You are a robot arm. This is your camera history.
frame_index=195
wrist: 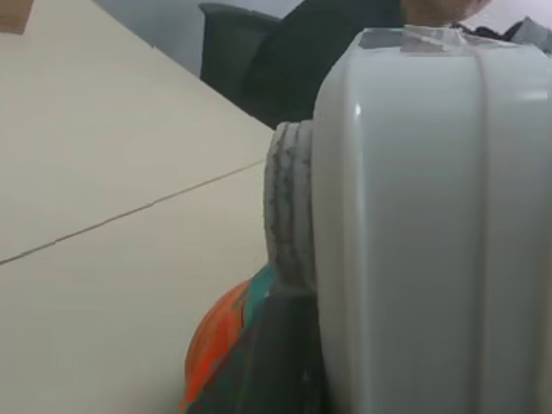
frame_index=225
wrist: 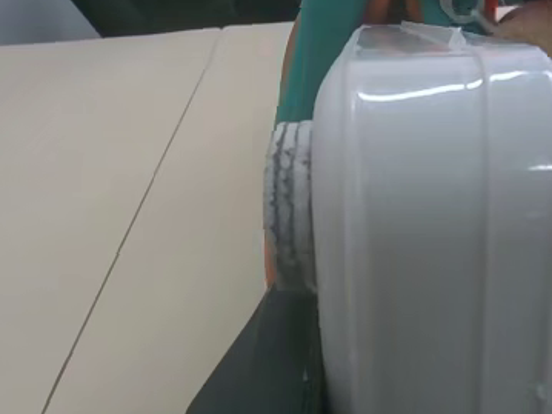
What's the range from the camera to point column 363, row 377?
From the lens, point column 363, row 377 is about 60 mm away.
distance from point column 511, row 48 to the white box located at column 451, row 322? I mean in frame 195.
The Euclidean distance from point column 511, row 48 to the white box located at column 451, row 322 measures 30 mm.
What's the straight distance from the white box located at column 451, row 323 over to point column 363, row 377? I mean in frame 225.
The direct distance between the white box located at column 451, row 323 and point column 363, row 377 works out to 10 mm.
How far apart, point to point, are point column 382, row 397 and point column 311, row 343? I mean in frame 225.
The estimated distance from point column 311, row 343 to point column 382, row 397 is 10 mm.
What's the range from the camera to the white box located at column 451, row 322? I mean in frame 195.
The range from the camera to the white box located at column 451, row 322 is 56 mm.
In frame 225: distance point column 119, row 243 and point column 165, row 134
Point column 119, row 243 and point column 165, row 134 sit about 143 mm from each other.
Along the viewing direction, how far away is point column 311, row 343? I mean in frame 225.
Relative to the camera, point column 311, row 343 sits at a depth of 65 mm.
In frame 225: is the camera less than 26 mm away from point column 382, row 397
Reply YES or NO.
NO
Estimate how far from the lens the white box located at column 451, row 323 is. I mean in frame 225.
The white box located at column 451, row 323 is at a depth of 57 mm.
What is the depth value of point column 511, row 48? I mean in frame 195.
From the look of it, point column 511, row 48 is 62 mm from the camera.
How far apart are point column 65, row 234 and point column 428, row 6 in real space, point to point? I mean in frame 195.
The actual distance between point column 65, row 234 and point column 428, row 6 is close to 671 mm.
